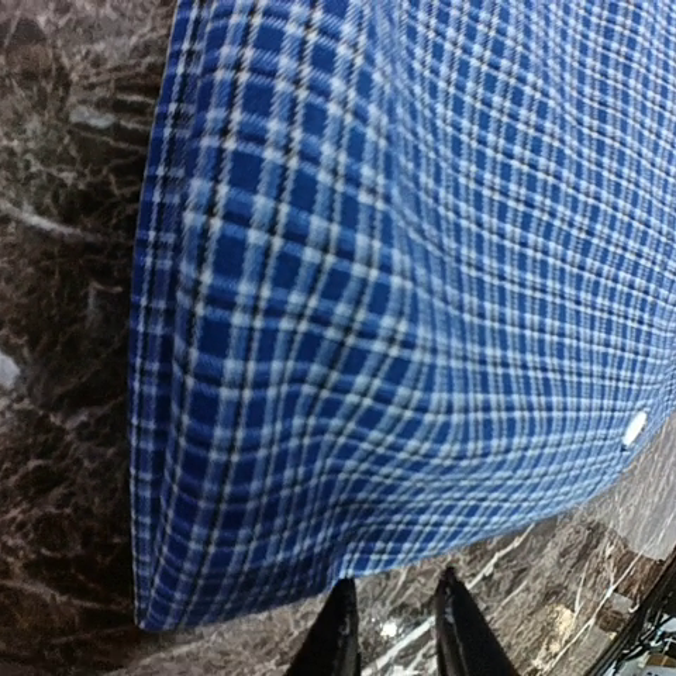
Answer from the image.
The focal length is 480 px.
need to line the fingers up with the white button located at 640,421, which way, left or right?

Right

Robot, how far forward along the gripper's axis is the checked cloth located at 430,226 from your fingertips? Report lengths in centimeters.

1.9 cm

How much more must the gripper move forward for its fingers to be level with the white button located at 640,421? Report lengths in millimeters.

59 mm

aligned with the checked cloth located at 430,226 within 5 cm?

No

